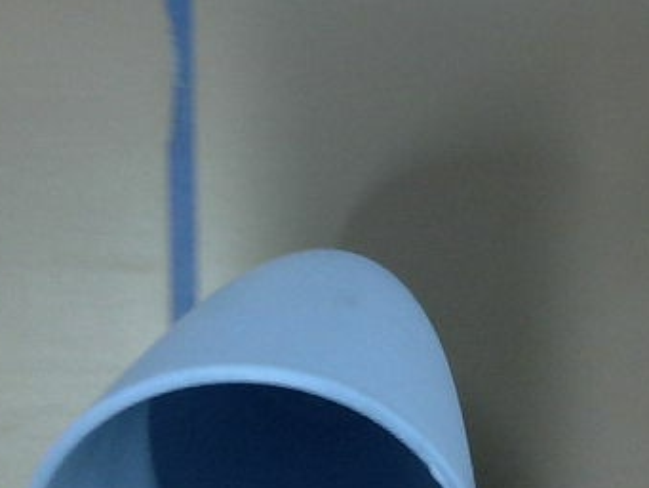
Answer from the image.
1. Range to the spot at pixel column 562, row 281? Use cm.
31.4 cm
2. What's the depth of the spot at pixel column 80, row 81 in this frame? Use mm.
322 mm
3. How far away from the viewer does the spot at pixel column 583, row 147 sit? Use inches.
12.1 in
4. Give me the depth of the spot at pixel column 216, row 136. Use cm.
32.0 cm
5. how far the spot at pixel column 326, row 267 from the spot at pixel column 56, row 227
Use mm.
137 mm
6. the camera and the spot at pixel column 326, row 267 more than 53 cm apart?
No
